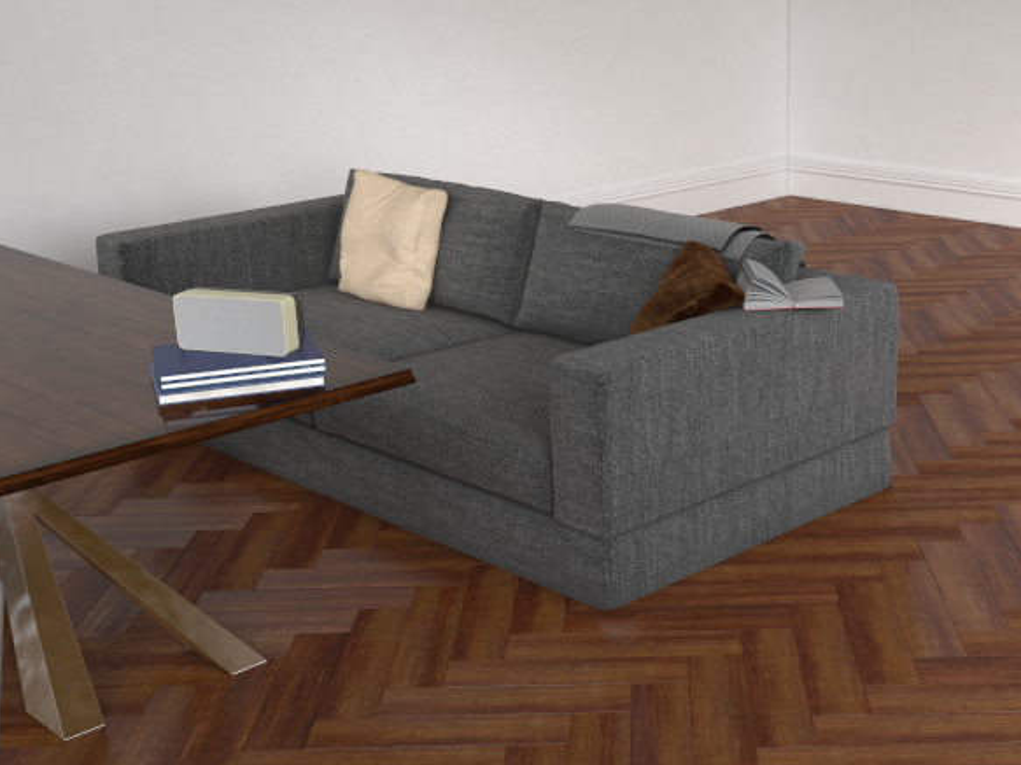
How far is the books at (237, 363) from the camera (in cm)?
340.8
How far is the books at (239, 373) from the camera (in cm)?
341.3
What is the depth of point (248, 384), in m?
3.393
